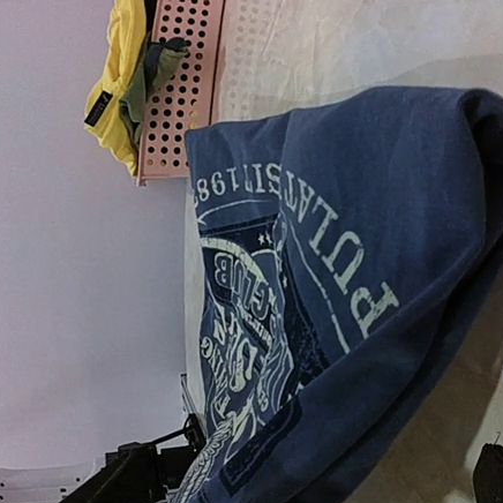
**Question:** Which half of the photo, right or left, would you crop off to keep the small black label at pixel (104, 98)?
**Answer:** Right

**Question:** Which way, right or left, should you tell someone standing behind the camera and facing the same way to turn so the navy cloth at pixel (360, 219) is straight ahead?
**Answer:** Right

